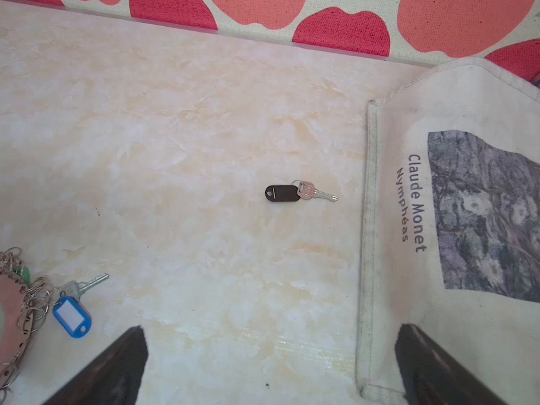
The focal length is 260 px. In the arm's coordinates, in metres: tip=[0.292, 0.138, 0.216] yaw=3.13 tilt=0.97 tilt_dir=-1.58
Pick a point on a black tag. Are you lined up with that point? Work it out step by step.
Black tag: at (298, 192)
Going straight down, the gripper lands at: (269, 342)
Offset right in the picture ≈ 0.039 m
Offset up in the picture ≈ 0.163 m
Picture right, in the arm's axes = (cos(yaw), sin(yaw)) = (cos(3.13), sin(3.13)) = (-1.000, 0.012)
Picture up, in the arm's axes = (-sin(yaw), cos(yaw)) = (-0.012, -1.000)
Move = offset right × picture right + offset up × picture up = 0.039 × (-1.000, 0.012) + 0.163 × (-0.012, -1.000) = (-0.041, -0.163) m
New position = tip + move = (0.292, 0.138) + (-0.041, -0.163) = (0.251, -0.025) m
Distance to move = √((-0.041)² + (-0.163)²) = 0.168 m
Lined up (within 0.02 m)? 0.168 ≥ 0.02, so no
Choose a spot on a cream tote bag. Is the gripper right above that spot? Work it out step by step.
Cream tote bag: at (481, 331)
Going straight down, the gripper lands at: (269, 342)
Offset right in the picture ≈ 0.167 m
Offset up in the picture ≈ 0.006 m
Picture right, in the arm's axes = (cos(yaw), sin(yaw)) = (cos(3.13), sin(3.13)) = (-1.000, 0.012)
Picture up, in the arm's axes = (-sin(yaw), cos(yaw)) = (-0.012, -1.000)
Move = offset right × picture right + offset up × picture up = 0.167 × (-1.000, 0.012) + 0.006 × (-0.012, -1.000) = (-0.167, -0.004) m
New position = tip + move = (0.292, 0.138) + (-0.167, -0.004) = (0.125, 0.134) m
Distance to move = √((-0.167)² + (-0.004)²) = 0.167 m
Lined up (within 0.02 m)? 0.167 ≥ 0.02, so no
